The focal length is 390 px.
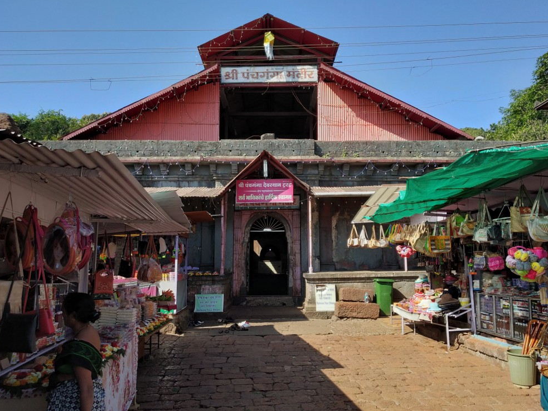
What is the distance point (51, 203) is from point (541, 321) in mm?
7263

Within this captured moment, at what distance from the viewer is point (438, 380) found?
20.2 feet

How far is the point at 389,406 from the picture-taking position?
17.0 feet

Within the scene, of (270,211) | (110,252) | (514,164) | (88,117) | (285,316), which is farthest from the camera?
(88,117)

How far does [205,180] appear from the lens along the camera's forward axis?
13892 mm

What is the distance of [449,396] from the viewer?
18.0ft

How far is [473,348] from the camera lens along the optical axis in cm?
752

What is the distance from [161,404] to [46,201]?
3045 millimetres

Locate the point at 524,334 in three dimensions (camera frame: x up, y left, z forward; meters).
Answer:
(-2.09, -4.04, 6.39)

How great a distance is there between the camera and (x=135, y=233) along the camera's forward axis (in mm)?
9422

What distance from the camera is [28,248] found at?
3962 mm

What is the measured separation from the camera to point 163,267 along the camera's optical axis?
37.3 feet

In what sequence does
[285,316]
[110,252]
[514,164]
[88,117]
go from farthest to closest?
1. [88,117]
2. [285,316]
3. [110,252]
4. [514,164]

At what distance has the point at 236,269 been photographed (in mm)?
13666

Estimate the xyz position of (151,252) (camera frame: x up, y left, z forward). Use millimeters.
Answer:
(-1135, 2977, 9521)

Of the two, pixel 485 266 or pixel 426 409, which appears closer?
pixel 426 409

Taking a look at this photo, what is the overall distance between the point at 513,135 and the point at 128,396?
2712 centimetres

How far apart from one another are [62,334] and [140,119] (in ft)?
38.2

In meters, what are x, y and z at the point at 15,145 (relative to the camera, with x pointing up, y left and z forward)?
(0.42, 1.82, 2.74)

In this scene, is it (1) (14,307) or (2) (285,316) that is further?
(2) (285,316)

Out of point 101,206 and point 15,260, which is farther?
point 101,206

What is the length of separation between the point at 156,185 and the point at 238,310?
5.23m

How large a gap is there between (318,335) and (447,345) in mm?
2959
